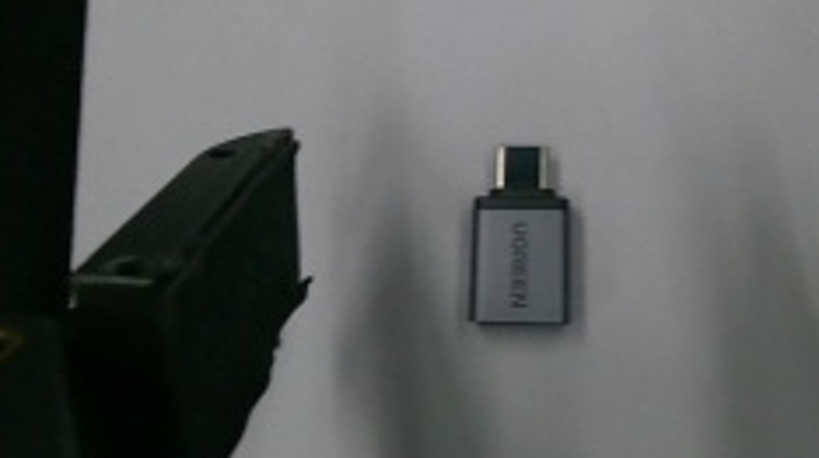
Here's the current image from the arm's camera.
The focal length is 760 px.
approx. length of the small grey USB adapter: 1.0 in
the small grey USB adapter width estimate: 0.5 in
